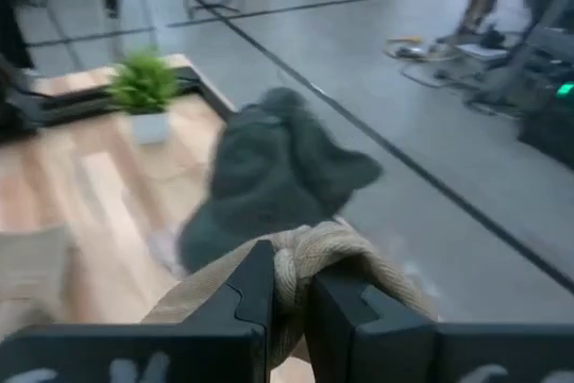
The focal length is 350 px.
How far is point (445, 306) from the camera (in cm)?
137.7
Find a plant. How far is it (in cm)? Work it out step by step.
Location: (142, 88)
Opposite edges: (126, 111), (160, 58)
Span in pixels = √((160 − 126)² + (111 − 58)²) = 63 px
Physical span ≈ 9.8 cm
Depth = focal length × physical span / span in pixels = 350 × 9.8 / 63 = 54.4 cm
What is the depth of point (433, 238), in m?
1.612
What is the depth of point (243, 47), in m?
2.817
